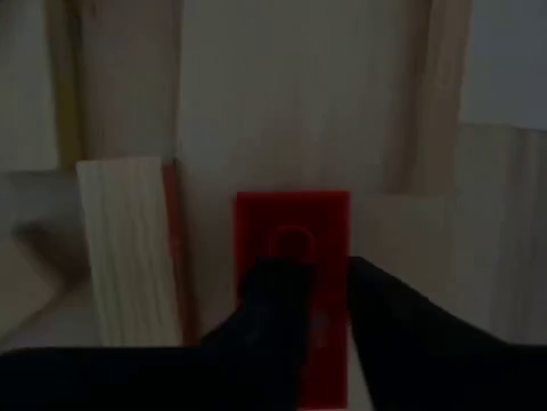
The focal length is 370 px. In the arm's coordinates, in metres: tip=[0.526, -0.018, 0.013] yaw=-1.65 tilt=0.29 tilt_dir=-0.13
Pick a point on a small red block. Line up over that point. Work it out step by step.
Small red block: pixel (292, 233)
Where the gripper would land: (328, 270)
Gap right in the image ≈ -0.011 m
Gap up in the image ≈ 0.012 m
Image right, in the arm's axes = (cos(yaw), sin(yaw)) = (cos(-1.65), sin(-1.65)) = (-0.079, -0.997)
Image up, in the arm's axes = (-sin(yaw), cos(yaw)) = (0.997, -0.079)
Move = gap right · image right + gap up · image up = -0.011 · (-0.079, -0.997) + 0.012 · (0.997, -0.079) = (0.013, 0.010) m
New position = tip + move = (0.526, -0.018) + (0.013, 0.010) = (0.539, -0.008) m
Length of the move = √(0.013² + 0.010²) = 0.016 m
Lined up already (within 0.02 m)? 0.016 < 0.02, so yes
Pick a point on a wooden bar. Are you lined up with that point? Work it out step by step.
Wooden bar: pixel (128, 247)
Where the gripper would land: (328, 270)
Gap right in the image ≈ -0.057 m
Gap up in the image ≈ 0.007 m
Image right, in the arm's axes = (cos(yaw), sin(yaw)) = (cos(-1.65), sin(-1.65)) = (-0.079, -0.997)
Image up, in the arm's axes = (-sin(yaw), cos(yaw)) = (0.997, -0.079)
Move = gap right · image right + gap up · image up = -0.057 · (-0.079, -0.997) + 0.007 · (0.997, -0.079) = (0.011, 0.056) m
New position = tip + move = (0.526, -0.018) + (0.011, 0.056) = (0.537, 0.038) m
Length of the move = √(0.011² + 0.056²) = 0.057 m
Lined up (within 0.02 m)? 0.057 ≥ 0.02, so no
